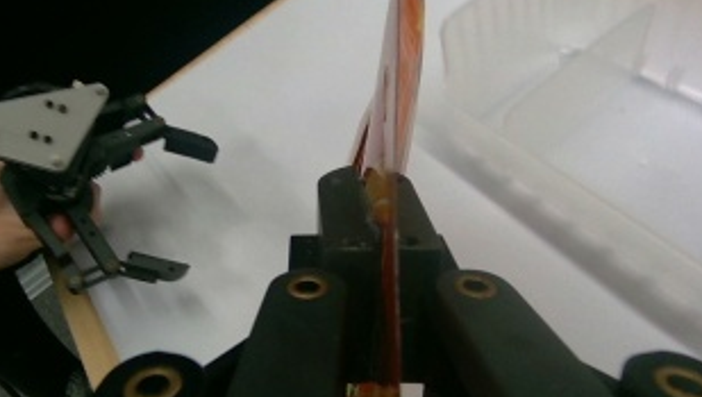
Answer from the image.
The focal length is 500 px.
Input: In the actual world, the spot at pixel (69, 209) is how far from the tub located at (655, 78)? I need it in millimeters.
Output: 402 millimeters
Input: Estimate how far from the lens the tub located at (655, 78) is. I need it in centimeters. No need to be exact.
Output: 35 centimeters
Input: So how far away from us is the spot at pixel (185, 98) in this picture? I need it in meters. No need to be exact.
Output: 0.48 meters
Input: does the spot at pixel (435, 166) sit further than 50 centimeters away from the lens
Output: no
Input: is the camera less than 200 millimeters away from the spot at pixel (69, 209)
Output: no
